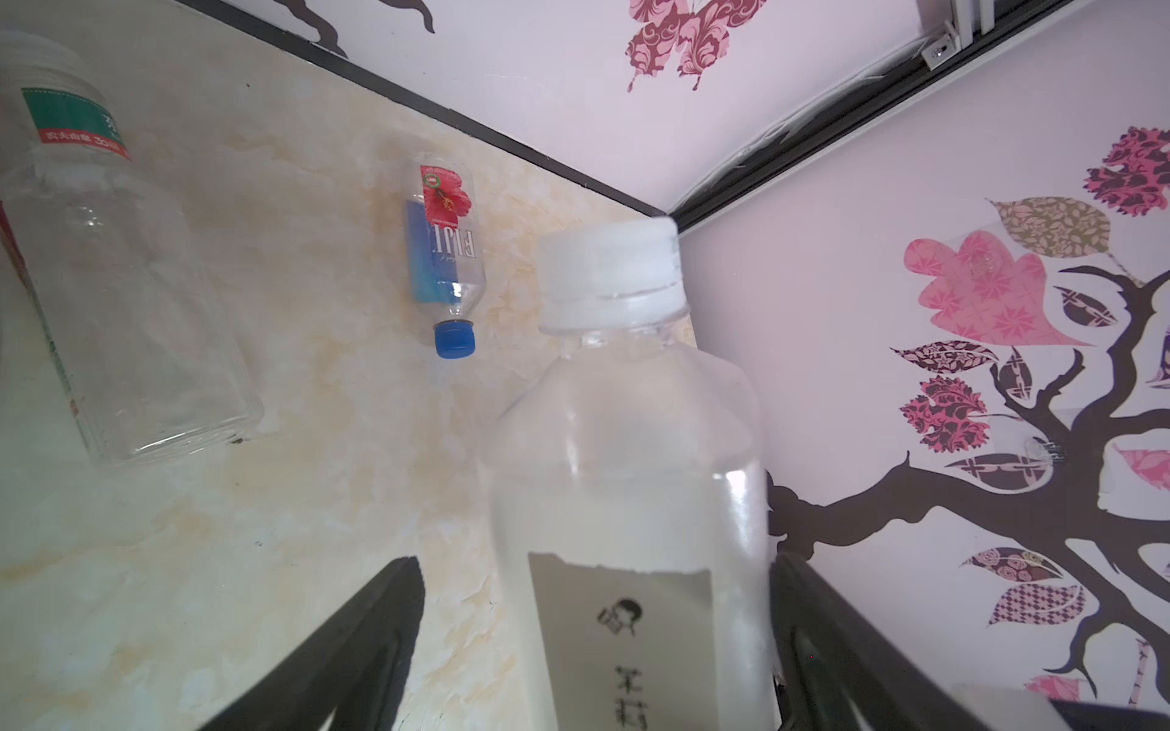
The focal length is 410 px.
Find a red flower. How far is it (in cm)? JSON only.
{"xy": [445, 199], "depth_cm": 33.4}
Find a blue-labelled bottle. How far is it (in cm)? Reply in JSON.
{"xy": [448, 282], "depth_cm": 32.2}
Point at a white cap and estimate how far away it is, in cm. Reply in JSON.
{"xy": [619, 295], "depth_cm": 9.0}
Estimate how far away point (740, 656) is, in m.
0.090
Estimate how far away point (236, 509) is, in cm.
23.8
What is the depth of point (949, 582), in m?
0.492
